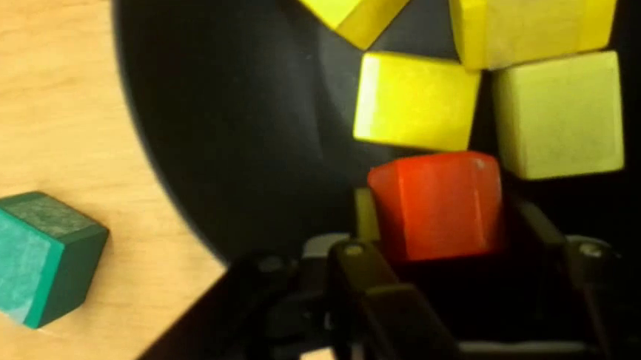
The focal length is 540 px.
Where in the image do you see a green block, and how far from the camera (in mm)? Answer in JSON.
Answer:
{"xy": [29, 259], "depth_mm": 214}

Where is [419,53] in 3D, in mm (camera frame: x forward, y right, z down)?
(189, 35, -44)

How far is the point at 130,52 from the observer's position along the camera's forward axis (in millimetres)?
139

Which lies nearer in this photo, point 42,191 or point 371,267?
point 371,267

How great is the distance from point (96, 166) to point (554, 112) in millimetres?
180

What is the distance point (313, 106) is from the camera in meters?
0.193

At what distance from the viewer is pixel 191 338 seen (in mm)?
96

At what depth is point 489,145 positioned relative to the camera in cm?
18.8

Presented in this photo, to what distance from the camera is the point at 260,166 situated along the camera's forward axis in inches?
6.91

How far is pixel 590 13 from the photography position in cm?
14.2

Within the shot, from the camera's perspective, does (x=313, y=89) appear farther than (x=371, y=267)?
Yes

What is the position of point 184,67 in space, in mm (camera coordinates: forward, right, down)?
(157, -39, -32)

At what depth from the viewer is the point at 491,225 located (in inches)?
5.81

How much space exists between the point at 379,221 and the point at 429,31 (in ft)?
0.241

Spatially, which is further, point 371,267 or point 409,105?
point 409,105

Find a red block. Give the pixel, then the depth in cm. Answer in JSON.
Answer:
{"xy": [443, 205], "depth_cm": 14.8}

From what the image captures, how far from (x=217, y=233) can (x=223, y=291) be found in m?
0.042

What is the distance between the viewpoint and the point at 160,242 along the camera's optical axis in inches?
9.08

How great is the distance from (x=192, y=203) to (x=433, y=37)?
100mm
